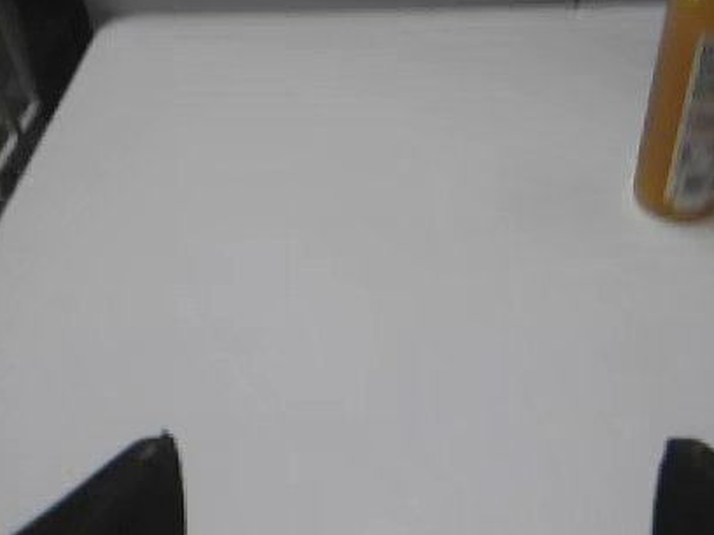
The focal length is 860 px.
Query: For the juice bottle seen at 702,74, what's the left/right correction for the gripper (metres)?
Result: 0.154 m to the right.
